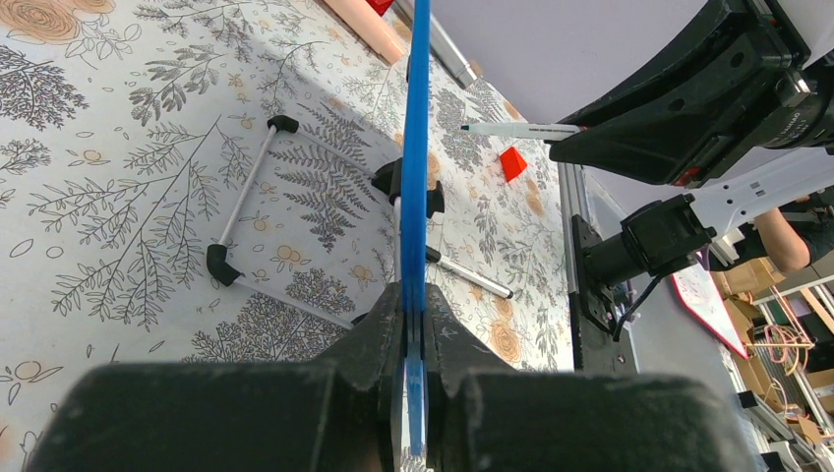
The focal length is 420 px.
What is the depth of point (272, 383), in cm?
3.4
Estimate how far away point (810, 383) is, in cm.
333.1
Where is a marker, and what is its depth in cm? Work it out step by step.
Pixel: (513, 130)
Edges: (462, 130), (576, 132)
Size in the image = sqrt((576 - 462)^2 + (132 - 130)^2) = 114 px
True size: about 7.5 cm
Depth = focal length * true size / size in the image = 420 * 7.5 / 114 = 27.6 cm
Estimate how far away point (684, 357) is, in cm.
69.5
